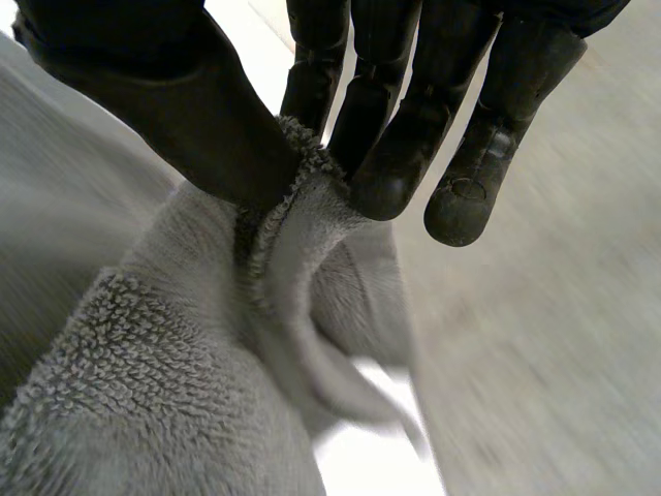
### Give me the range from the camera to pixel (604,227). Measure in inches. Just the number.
20.9

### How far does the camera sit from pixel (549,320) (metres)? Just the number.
0.536

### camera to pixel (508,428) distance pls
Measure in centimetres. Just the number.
53.0

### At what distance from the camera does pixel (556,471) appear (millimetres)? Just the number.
493

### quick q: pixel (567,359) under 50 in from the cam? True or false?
true

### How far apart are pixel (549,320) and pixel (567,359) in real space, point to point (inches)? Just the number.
2.0

